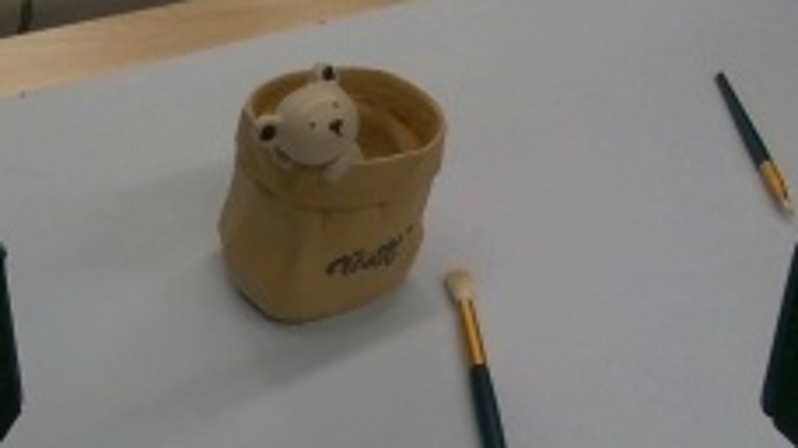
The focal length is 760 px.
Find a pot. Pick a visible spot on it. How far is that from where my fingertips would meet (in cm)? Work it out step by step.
Where the fingertips would meet: pixel (378, 261), depth ~ 11.2 cm
Pot: pixel (330, 194), depth ~ 26.5 cm
Ahead = object depth - fingertip depth = 26.5 - 11.2 = 15.3 cm
Right of the fingertips ~ -0.3 cm
Down from the fingertips ~ -2.1 cm
Distance = sqrt(ahead**2 + right**2 + down**2) = sqrt(15.3**2 + (-0.3)**2 + (-2.1)**2) = 15.4 cm
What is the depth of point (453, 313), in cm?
32.1
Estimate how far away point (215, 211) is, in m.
0.354
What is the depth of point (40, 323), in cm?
29.6
